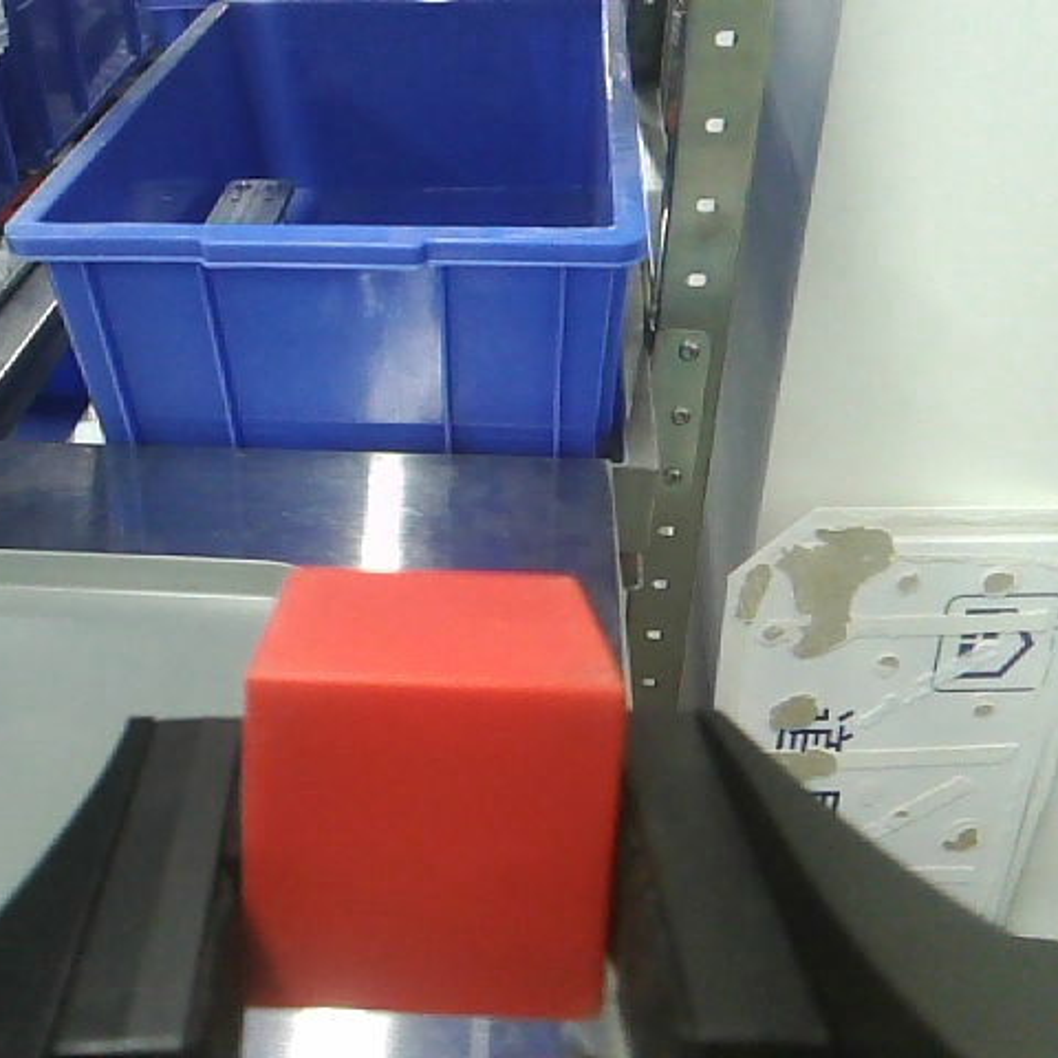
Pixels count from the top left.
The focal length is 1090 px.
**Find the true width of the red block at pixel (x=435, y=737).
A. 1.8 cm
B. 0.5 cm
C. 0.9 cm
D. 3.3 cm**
D

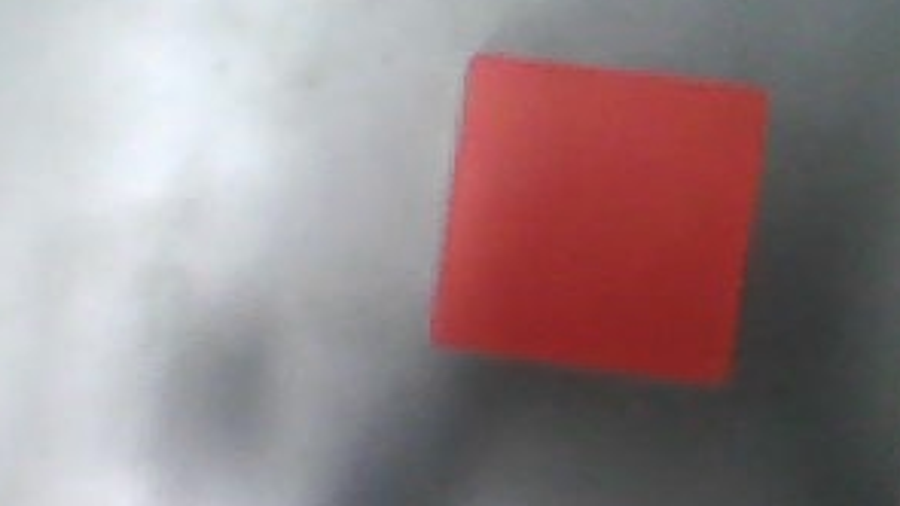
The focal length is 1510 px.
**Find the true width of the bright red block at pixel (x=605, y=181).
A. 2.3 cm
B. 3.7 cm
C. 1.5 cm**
B

